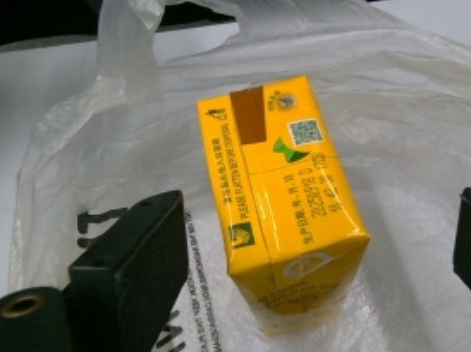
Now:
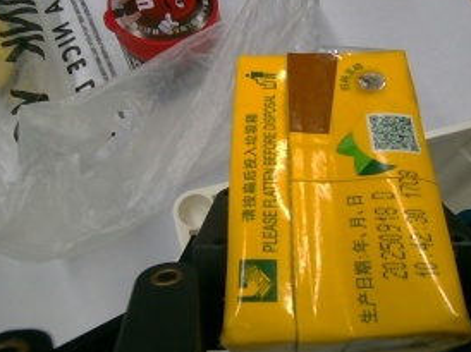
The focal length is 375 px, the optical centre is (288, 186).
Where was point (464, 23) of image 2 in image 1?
out of view
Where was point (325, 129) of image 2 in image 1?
moved
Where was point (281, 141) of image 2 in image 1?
moved
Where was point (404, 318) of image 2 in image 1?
moved
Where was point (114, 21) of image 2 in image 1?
out of view
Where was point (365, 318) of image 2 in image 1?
moved
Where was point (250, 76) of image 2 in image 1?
moved
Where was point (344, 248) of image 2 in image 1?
moved
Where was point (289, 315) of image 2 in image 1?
moved
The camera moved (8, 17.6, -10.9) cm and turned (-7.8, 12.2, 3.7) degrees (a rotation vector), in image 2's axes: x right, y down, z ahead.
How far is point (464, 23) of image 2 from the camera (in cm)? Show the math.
Match in image 1: out of view, so can't triangulate
Estimated depth ≈ 35.5 cm
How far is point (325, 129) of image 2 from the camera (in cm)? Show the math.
Match in image 1: it moved, so can't triangulate
Estimated depth ≈ 8.3 cm
